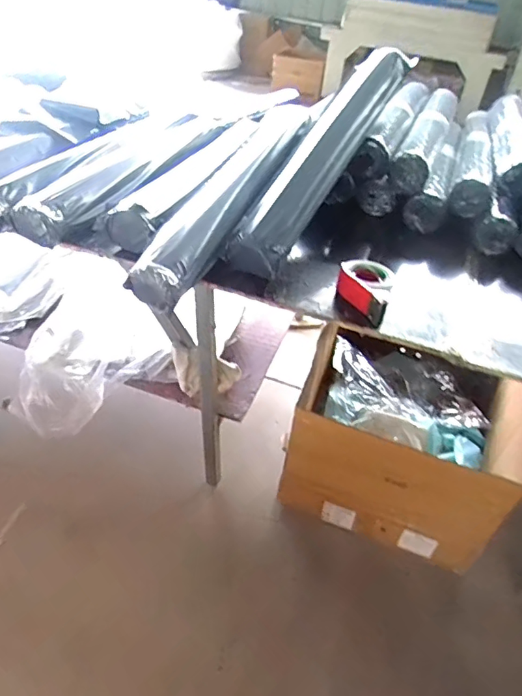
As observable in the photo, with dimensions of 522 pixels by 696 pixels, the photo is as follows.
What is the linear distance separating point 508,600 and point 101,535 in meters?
1.290

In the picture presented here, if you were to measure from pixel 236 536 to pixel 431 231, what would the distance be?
1165 mm

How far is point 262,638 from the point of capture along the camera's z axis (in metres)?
1.600

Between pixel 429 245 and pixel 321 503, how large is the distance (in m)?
0.854

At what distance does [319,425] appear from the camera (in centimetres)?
135.7

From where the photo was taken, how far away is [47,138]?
4.555ft

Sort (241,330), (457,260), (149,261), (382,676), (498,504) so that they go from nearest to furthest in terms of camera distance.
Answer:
1. (149,261)
2. (498,504)
3. (457,260)
4. (382,676)
5. (241,330)

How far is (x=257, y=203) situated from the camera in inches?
47.01

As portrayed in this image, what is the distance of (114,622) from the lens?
1574mm

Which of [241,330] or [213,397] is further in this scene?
[241,330]

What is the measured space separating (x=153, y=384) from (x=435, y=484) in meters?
0.901

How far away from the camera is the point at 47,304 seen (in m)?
1.783

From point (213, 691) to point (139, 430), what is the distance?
0.851 metres

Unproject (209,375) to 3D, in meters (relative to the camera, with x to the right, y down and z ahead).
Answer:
(-0.147, 0.079, 1.388)

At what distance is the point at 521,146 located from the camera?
157.3 centimetres

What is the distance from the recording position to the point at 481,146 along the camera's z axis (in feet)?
5.461

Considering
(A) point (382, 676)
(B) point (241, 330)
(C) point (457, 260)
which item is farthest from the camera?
(B) point (241, 330)

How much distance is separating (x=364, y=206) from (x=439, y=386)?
0.809 meters

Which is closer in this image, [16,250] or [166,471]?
[166,471]

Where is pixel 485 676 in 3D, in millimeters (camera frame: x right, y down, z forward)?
(671, 985, 1460)

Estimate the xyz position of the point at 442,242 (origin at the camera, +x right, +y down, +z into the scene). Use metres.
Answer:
(0.509, -0.295, 1.371)

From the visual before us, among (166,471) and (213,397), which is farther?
(166,471)

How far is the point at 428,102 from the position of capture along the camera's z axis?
1.849 meters
